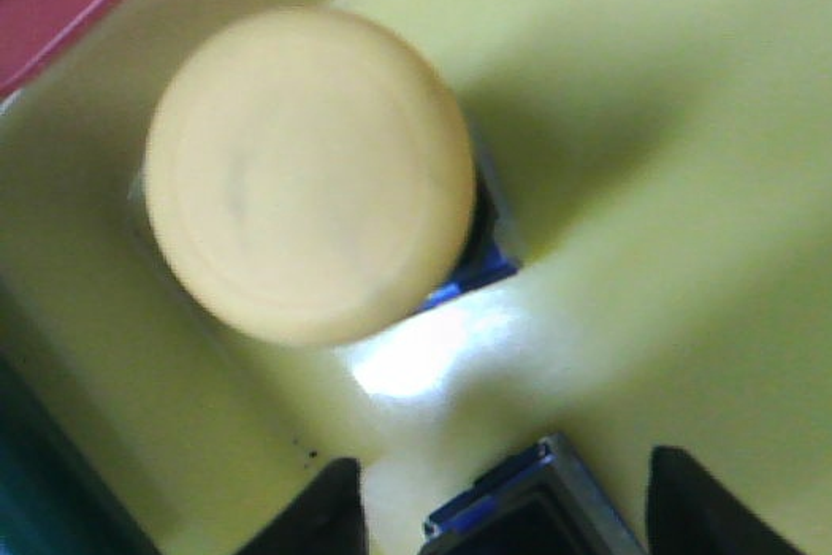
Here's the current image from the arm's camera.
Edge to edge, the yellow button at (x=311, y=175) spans 0.04 m.
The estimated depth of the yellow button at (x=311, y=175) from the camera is 0.09 m.
